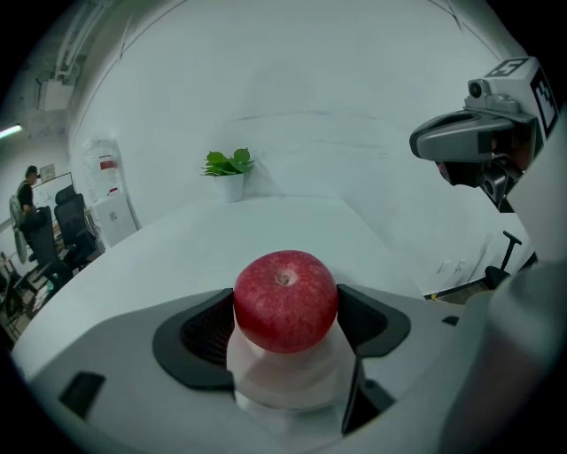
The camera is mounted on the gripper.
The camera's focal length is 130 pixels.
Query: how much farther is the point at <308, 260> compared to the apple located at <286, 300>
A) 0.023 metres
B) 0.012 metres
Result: A
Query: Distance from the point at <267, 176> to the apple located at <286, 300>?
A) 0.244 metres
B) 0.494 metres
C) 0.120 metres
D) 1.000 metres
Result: B
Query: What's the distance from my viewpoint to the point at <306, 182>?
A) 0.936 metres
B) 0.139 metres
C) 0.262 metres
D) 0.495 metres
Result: D
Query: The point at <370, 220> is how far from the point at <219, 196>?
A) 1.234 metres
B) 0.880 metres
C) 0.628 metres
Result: C
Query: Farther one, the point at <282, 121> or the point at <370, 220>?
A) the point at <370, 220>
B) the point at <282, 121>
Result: A
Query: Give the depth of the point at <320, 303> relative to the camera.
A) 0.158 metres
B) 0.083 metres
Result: B
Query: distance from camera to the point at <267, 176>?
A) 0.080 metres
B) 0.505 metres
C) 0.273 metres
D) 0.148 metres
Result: B
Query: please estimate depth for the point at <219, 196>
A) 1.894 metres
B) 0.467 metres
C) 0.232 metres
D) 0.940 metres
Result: B
